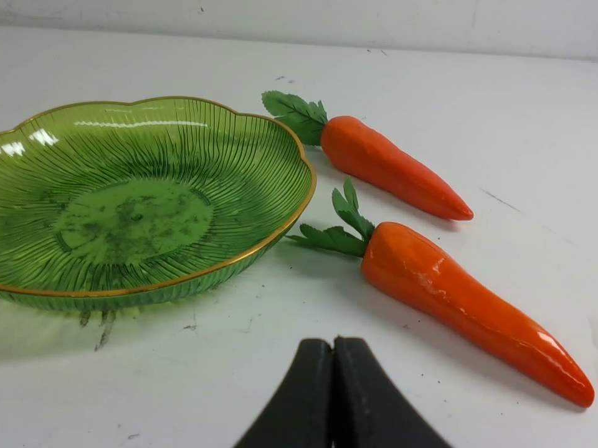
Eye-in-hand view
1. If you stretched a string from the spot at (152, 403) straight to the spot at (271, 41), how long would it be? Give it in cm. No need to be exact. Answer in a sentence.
The spot at (152, 403) and the spot at (271, 41) are 58 centimetres apart.
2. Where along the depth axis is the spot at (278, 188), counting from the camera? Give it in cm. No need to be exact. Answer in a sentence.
From the lens, the spot at (278, 188) is about 41 centimetres away.
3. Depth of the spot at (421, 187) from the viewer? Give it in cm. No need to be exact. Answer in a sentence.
Measured from the camera, the spot at (421, 187) is 41 centimetres away.
